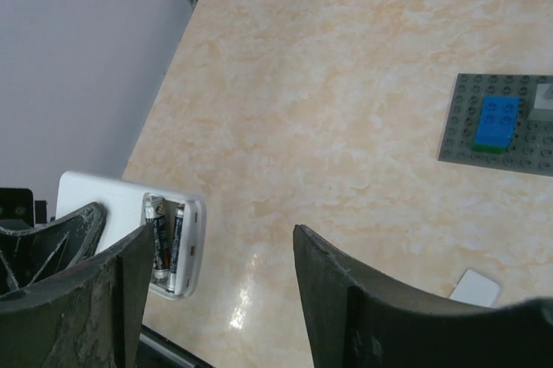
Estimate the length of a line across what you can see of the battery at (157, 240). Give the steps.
Actual size: about 4.3 cm
Opposite edges: (152, 195), (162, 279)
Size in pixels = sqrt((162 - 152)^2 + (279 - 195)^2) = 85 px
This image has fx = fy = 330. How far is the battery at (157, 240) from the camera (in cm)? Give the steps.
Distance from the camera = focal length * actual size / size in pixels = 330 * 4.3 / 85 = 16.7 cm
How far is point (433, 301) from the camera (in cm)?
7.0
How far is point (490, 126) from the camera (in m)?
0.379
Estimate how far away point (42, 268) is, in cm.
20.9
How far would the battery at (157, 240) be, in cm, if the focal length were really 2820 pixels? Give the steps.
Distance from the camera = focal length * actual size / size in pixels = 2820 * 4.3 / 85 = 142.7 cm
